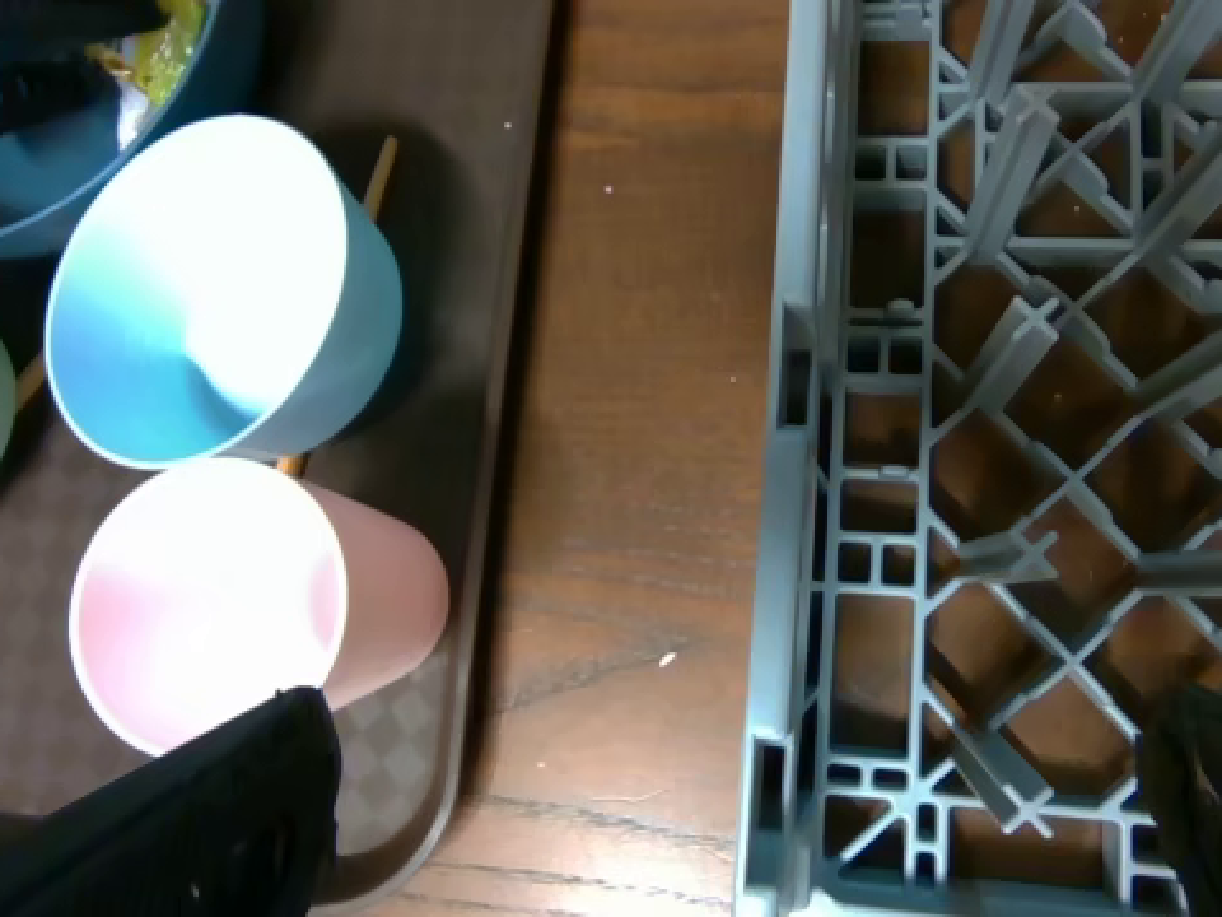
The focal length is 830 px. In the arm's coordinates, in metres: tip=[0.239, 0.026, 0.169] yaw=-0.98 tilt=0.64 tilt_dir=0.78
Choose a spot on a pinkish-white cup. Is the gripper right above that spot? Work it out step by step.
Pinkish-white cup: at (258, 589)
Spot straight below the gripper: (780, 696)
Error right in the picture ~ -0.169 m
Error up in the picture ~ 0.023 m
Picture right, in the arm's axes = (cos(yaw), sin(yaw)) = (cos(-0.98), sin(-0.98)) = (0.557, -0.830)
Picture up, in the arm's axes = (-sin(yaw), cos(yaw)) = (0.830, 0.557)
Move = error right * picture right + error up * picture up = -0.169 * (0.557, -0.830) + 0.023 * (0.830, 0.557) = (-0.075, 0.153) m
Goal = tip + move = (0.239, 0.026) + (-0.075, 0.153) = (0.164, 0.179) m
Length of the move = sqrt((-0.075)**2 + 0.153**2) = 0.170 m
Lined up (within 0.02 m)? 0.170 >= 0.02, so no
